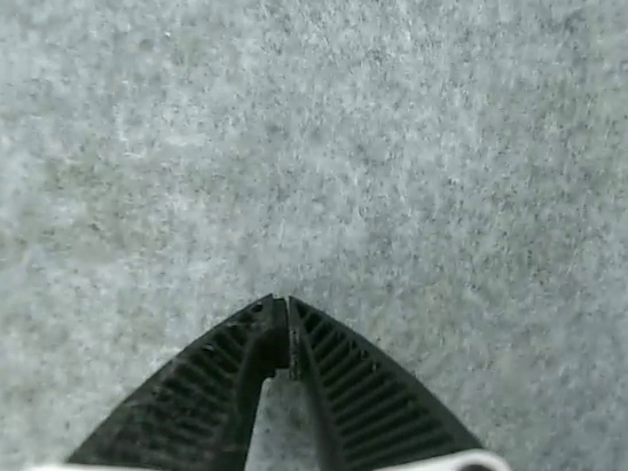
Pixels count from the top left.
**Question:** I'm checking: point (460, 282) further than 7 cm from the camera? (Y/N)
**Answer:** Y

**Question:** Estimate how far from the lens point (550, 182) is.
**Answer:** Along the camera's viewing axis, point (550, 182) is 14.4 cm out.

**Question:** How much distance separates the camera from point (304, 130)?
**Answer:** The range from the camera to point (304, 130) is 14.2 cm.

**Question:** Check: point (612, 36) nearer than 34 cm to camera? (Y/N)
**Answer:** Y

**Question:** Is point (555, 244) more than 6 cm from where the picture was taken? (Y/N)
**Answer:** Y

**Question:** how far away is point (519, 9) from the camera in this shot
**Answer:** From where the picture was taken, point (519, 9) is about 14.8 cm away.

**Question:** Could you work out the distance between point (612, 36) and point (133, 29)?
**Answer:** Going straight from point (612, 36) to point (133, 29) covers 13.4 cm.

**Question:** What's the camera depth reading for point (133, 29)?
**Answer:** The depth of point (133, 29) is 14.2 cm.

